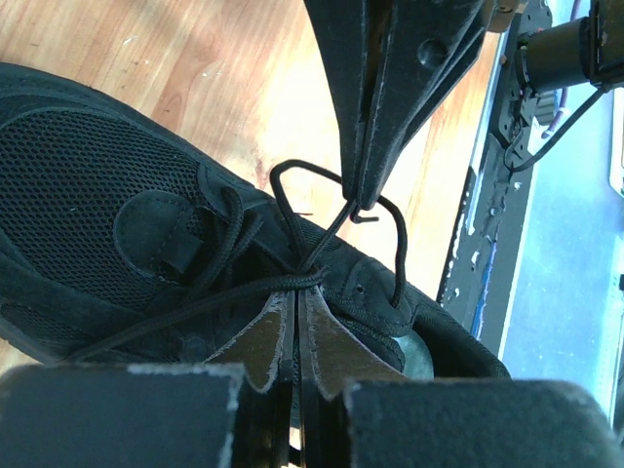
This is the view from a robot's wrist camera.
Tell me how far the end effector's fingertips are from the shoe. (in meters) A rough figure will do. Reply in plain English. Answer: My estimate: 0.06 m.
